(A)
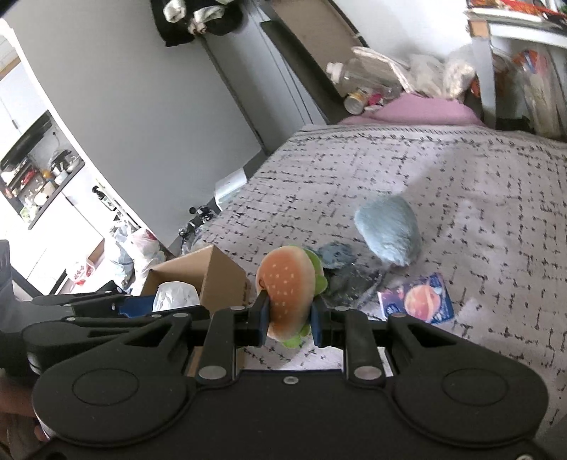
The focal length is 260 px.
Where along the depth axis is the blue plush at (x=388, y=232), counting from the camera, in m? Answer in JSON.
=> {"estimate_m": 0.285}
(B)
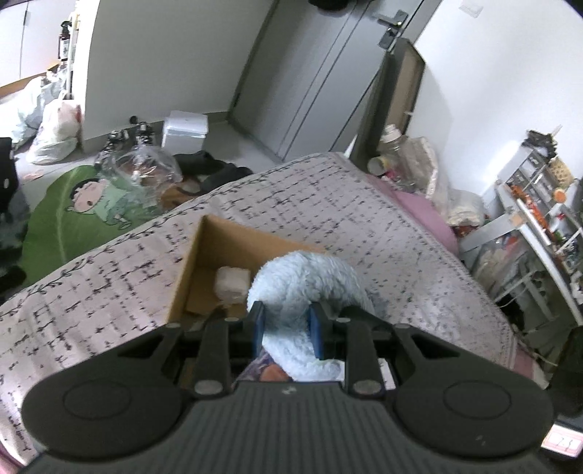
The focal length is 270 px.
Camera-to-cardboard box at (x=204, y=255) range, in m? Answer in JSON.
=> {"estimate_m": 0.327}
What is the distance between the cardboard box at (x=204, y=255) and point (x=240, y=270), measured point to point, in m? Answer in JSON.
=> {"estimate_m": 0.049}
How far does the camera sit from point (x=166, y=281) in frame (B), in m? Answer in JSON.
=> {"estimate_m": 0.311}
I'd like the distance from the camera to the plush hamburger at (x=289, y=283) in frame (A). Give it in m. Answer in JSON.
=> {"estimate_m": 0.125}
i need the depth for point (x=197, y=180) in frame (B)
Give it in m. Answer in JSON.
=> {"estimate_m": 1.099}
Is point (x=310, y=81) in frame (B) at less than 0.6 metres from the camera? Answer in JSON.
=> {"estimate": false}
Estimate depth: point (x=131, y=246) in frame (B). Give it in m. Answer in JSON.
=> {"estimate_m": 0.313}
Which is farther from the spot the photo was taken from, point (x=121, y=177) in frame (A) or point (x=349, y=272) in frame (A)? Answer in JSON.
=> {"estimate": "point (x=121, y=177) in frame (A)"}
